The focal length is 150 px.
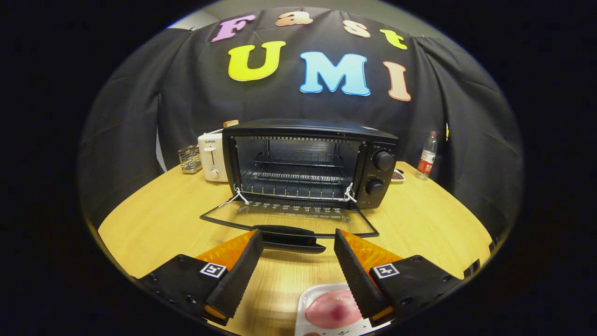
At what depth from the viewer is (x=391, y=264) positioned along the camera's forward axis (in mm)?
61

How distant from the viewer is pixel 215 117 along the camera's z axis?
656 millimetres

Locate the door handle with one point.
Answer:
[289,234]

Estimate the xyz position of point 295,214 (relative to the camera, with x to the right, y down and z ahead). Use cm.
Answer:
(-1.5, 10.4, 29.6)

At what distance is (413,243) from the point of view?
0.20 m

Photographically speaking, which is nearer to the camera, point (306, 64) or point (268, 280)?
point (268, 280)

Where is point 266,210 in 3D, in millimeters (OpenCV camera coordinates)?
(-77, 97, 302)

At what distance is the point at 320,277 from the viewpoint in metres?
0.15

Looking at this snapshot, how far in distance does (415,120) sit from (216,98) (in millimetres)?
1149

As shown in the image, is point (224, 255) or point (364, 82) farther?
point (364, 82)

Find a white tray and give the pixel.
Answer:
(304, 298)

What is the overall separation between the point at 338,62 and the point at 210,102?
2.371 ft

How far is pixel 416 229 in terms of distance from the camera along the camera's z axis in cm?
23.5

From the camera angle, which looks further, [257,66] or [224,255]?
[257,66]

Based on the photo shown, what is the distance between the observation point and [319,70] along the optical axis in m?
0.58

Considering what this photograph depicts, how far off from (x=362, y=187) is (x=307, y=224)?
0.435ft

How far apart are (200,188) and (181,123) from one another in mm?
649

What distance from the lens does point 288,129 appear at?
226mm

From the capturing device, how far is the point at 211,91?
591 millimetres
